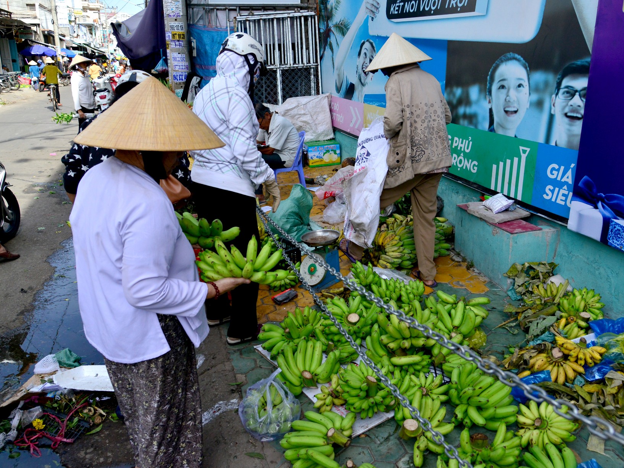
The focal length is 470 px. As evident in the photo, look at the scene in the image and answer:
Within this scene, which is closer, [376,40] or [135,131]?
[135,131]

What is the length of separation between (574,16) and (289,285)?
3.59 m

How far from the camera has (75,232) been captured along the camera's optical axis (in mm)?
2079

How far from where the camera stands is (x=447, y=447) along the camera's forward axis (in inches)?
81.1

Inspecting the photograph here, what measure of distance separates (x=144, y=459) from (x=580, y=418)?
1924 mm

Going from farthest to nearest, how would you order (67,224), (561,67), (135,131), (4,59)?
(4,59), (67,224), (561,67), (135,131)

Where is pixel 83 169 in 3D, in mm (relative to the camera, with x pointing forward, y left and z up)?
(4715, 2212, 629)

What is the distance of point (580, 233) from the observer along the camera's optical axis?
13.1 feet

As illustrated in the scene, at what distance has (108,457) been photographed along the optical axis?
3.00 meters

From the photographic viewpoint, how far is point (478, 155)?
17.5 feet

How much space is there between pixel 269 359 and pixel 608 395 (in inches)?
92.8

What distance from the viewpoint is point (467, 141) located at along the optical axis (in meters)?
5.52

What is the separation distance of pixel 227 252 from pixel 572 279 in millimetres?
3177

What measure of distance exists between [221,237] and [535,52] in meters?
3.42

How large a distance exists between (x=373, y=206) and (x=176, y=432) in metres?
2.95

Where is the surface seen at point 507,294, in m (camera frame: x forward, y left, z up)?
(4.51, -1.90, -0.58)

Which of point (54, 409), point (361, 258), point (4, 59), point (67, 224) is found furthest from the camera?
point (4, 59)

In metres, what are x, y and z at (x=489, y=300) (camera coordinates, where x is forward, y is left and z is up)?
(3.77, -1.44, -0.54)

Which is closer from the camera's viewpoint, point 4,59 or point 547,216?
point 547,216

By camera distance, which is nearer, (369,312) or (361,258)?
(369,312)

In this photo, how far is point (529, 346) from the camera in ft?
11.3

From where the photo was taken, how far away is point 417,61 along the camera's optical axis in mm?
4432

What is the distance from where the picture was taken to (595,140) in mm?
3770
